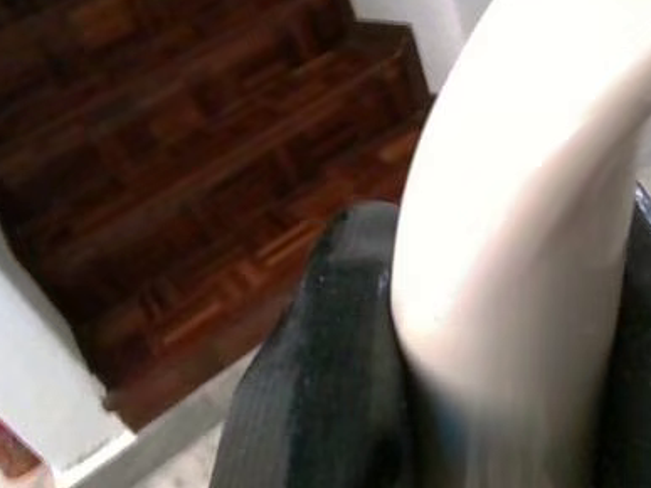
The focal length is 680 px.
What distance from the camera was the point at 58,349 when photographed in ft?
3.392

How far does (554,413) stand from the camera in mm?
60

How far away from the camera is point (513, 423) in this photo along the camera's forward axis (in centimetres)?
6.1

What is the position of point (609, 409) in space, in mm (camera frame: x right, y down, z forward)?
(27, 16, 62)

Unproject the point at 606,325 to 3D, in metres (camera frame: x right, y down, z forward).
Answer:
(0.025, 0.007, 0.058)

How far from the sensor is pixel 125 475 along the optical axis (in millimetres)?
1138

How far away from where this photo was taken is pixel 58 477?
111.7 centimetres

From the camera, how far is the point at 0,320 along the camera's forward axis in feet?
3.240

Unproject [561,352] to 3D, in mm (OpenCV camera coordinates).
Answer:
(21, 9, 57)

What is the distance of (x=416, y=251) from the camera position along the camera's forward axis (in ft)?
0.196

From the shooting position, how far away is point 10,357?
1.010m

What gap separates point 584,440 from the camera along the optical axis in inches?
2.49
